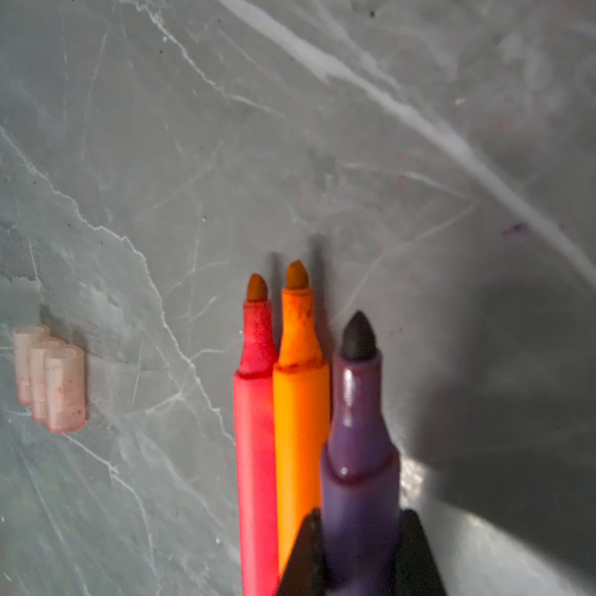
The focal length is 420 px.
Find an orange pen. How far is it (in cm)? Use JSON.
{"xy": [299, 372], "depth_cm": 10.8}
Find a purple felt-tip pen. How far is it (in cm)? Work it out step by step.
Location: (358, 464)
Opposite edges: (322, 497), (398, 497)
Size in the image = 398 - 322 = 76 px
Real size ≈ 1.3 cm
Depth = focal length * real size / size in the image = 420 * 1.3 / 76 = 7.2 cm
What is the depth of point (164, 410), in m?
0.168
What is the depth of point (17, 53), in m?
0.193
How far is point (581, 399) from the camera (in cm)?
8.4
